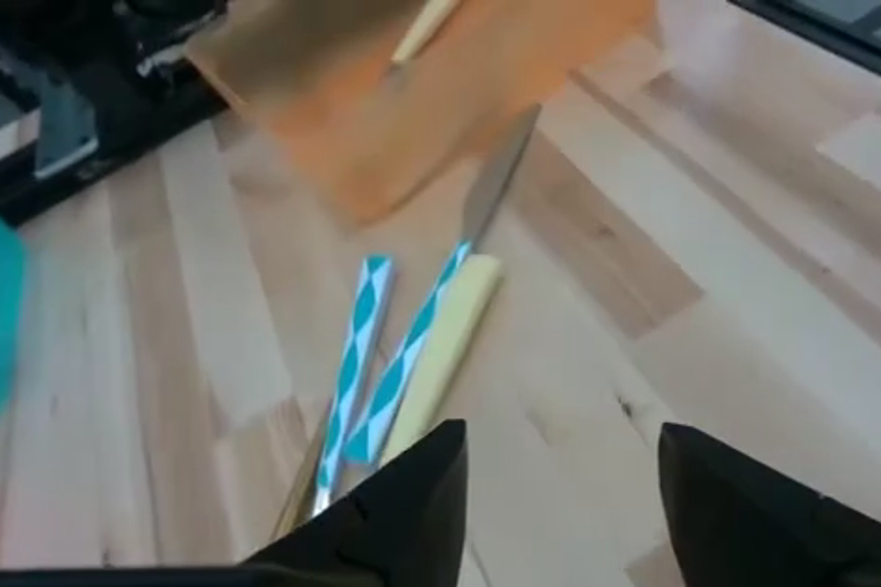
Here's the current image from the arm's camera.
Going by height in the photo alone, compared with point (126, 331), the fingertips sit lower.
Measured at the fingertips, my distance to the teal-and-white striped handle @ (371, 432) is 15 cm.
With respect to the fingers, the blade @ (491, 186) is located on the left.
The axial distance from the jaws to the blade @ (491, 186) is 23 cm.
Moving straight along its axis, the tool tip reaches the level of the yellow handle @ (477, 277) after 17 cm.
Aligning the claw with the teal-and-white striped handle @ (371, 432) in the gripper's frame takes 7 cm to the left and 6 cm down.
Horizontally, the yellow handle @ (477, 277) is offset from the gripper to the left.
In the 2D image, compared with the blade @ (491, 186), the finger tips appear lower.
